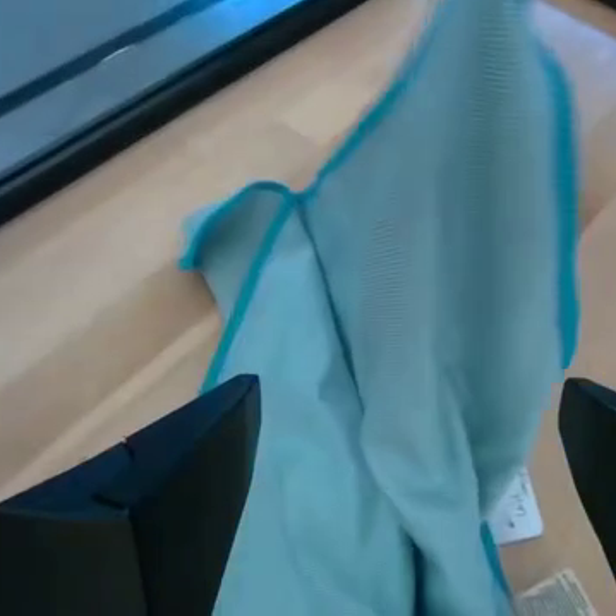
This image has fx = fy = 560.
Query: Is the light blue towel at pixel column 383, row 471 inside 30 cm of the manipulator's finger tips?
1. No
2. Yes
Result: 2
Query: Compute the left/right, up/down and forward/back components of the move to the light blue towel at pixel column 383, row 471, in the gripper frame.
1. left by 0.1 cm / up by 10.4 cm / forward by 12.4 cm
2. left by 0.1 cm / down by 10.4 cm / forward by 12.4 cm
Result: 2
